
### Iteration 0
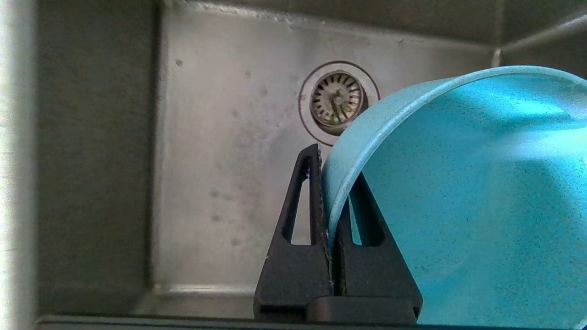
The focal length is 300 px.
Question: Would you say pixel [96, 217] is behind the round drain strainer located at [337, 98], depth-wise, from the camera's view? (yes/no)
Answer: No

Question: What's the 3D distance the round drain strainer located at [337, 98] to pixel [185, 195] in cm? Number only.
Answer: 23

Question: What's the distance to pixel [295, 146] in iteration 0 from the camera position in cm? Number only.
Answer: 39


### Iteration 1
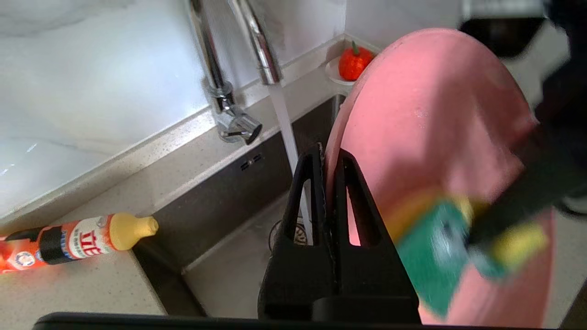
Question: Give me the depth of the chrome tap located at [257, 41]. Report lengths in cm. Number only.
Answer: 26

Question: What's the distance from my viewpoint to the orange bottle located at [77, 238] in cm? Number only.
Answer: 38

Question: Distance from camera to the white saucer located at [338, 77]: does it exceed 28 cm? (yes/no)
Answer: Yes


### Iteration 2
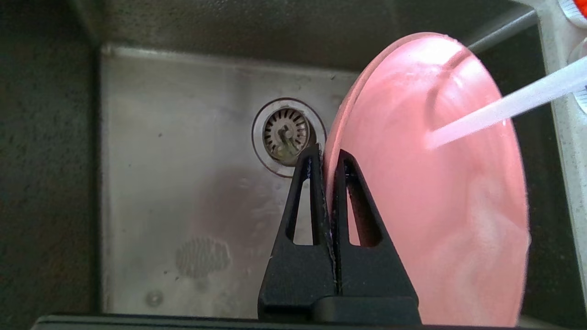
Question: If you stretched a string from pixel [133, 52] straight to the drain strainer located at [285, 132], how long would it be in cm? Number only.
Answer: 20

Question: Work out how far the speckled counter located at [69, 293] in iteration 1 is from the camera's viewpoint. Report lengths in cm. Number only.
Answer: 39

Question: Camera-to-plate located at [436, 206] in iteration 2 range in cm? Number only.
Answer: 21

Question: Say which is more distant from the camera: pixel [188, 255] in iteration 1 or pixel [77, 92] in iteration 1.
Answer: pixel [188, 255] in iteration 1

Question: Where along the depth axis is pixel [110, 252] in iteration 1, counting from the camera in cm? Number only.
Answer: 39

